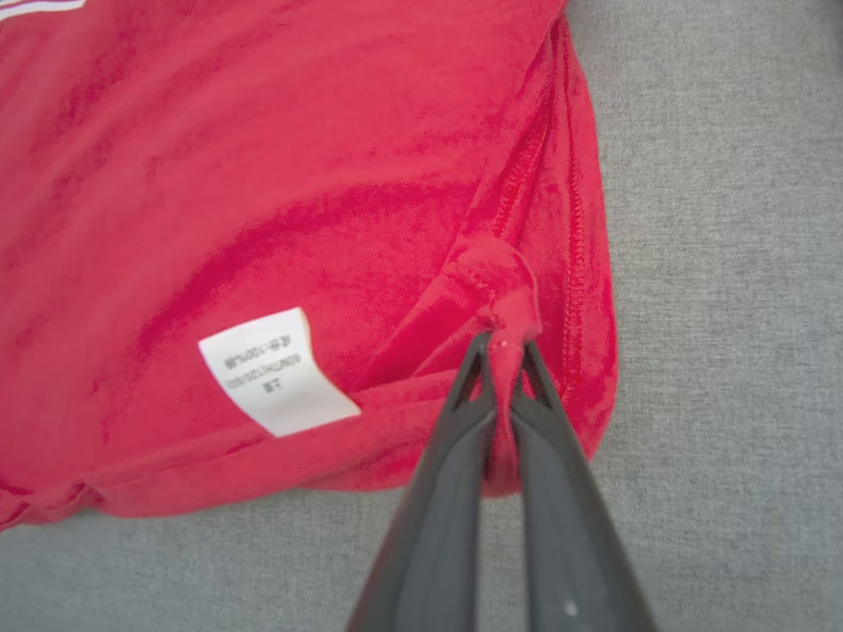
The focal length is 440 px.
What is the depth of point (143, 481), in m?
0.157
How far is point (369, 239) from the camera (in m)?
0.169
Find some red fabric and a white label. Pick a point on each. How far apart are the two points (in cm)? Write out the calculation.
Red fabric: at (227, 155), depth ≈ 19.1 cm
White label: at (258, 355), depth ≈ 15.8 cm
Difference across the image ≈ 9.0 cm
Depth difference = 19.1 - 15.8 = 3.3 cm
Distance = √(difference across the image² + depth difference²) = √(9.0² + 3.3²) = 9.6 cm
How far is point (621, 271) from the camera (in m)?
0.154
